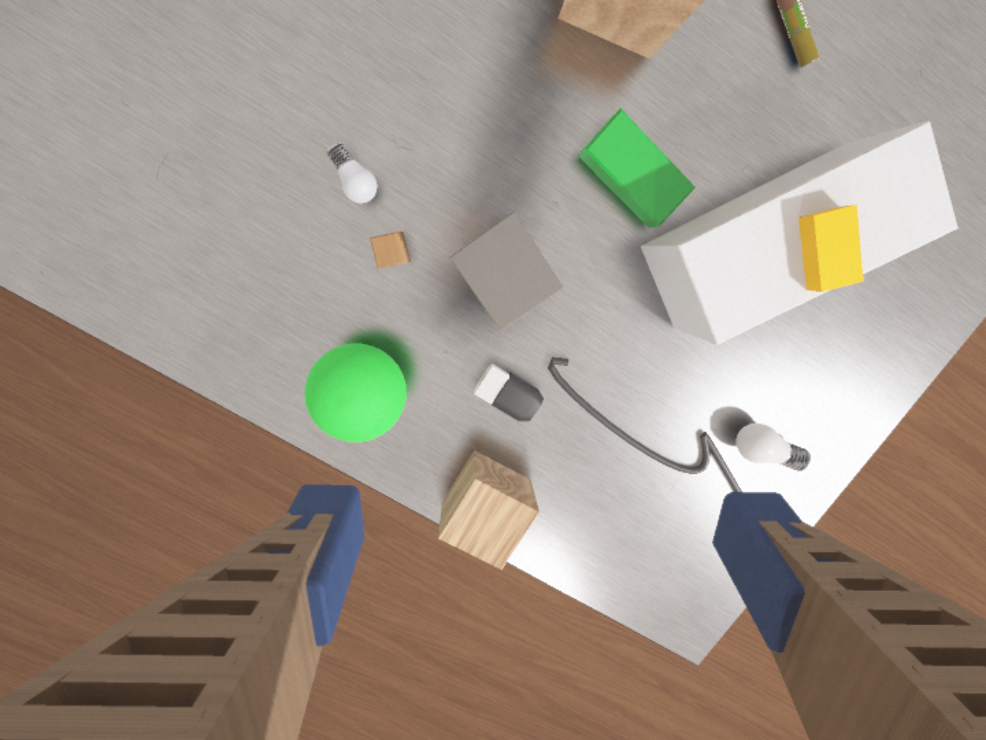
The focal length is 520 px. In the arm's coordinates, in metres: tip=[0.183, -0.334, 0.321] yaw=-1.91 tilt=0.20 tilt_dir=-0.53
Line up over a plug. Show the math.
Plug: pixel (508, 393)
Spot straight below the gripper: (489, 322)
Offset right in the picture ≈ 0.012 m
Offset up in the picture ≈ -0.044 m
Picture right, in the arm's axes = (cos(yaw), sin(yaw)) = (cos(-1.91), sin(-1.91)) = (-0.333, -0.943)
Picture up, in the arm's axes = (-sin(yaw), cos(yaw)) = (0.943, -0.333)
Move = offset right · picture right + offset up · picture up = 0.012 · (-0.333, -0.943) + (-0.044) · (0.943, -0.333) = (-0.045, 0.003) m
Target = tip + move = (0.183, -0.334) + (-0.045, 0.003) = (0.138, -0.331) m
Length of the move = √((-0.045)² + 0.003²) = 0.045 m
Lined up before moving (within 0.02 m)? 0.045 ≥ 0.02, so no
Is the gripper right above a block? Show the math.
Block: pixel (507, 272)
Spot straight below the gripper: (489, 322)
Offset right in the picture ≈ 0.007 m
Offset up in the picture ≈ 0.035 m
Picture right, in the arm's axes = (cos(yaw), sin(yaw)) = (cos(-1.91), sin(-1.91)) = (-0.333, -0.943)
Picture up, in the arm's axes = (-sin(yaw), cos(yaw)) = (0.943, -0.333)
Move = offset right · picture right + offset up · picture up = 0.007 · (-0.333, -0.943) + 0.035 · (0.943, -0.333) = (0.031, -0.018) m
Target = tip + move = (0.183, -0.334) + (0.031, -0.018) = (0.214, -0.352) m
Length of the move = √(0.031² + (-0.018)²) = 0.036 m
Lined up (within 0.02 m)? 0.036 ≥ 0.02, so no
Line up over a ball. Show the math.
Ball: pixel (355, 392)
Spot straight below the gripper: (489, 322)
Offset right in the picture ≈ -0.077 m
Offset up in the picture ≈ -0.032 m
Picture right, in the arm's axes = (cos(yaw), sin(yaw)) = (cos(-1.91), sin(-1.91)) = (-0.333, -0.943)
Picture up, in the arm's axes = (-sin(yaw), cos(yaw)) = (0.943, -0.333)
Move = offset right · picture right + offset up · picture up = -0.077 · (-0.333, -0.943) + (-0.032) · (0.943, -0.333) = (-0.005, 0.083) m
Target = tip + move = (0.183, -0.334) + (-0.005, 0.083) = (0.178, -0.251) m
Length of the move = √((-0.005)² + 0.083²) = 0.083 m
Lined up before moving (within 0.02 m)? 0.083 ≥ 0.02, so no
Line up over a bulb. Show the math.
Bulb: pixel (352, 174)
Spot straight below the gripper: (489, 322)
Offset right in the picture ≈ -0.082 m
Offset up in the picture ≈ 0.087 m
Picture right, in the arm's axes = (cos(yaw), sin(yaw)) = (cos(-1.91), sin(-1.91)) = (-0.333, -0.943)
Picture up, in the arm's axes = (-sin(yaw), cos(yaw)) = (0.943, -0.333)
Move = offset right · picture right + offset up · picture up = -0.082 · (-0.333, -0.943) + 0.087 · (0.943, -0.333) = (0.109, 0.048) m
Target = tip + move = (0.183, -0.334) + (0.109, 0.048) = (0.292, -0.286) m
Length of the move = √(0.109² + 0.048²) = 0.119 m
Lined up before moving (within 0.02 m)? 0.119 ≥ 0.02, so no
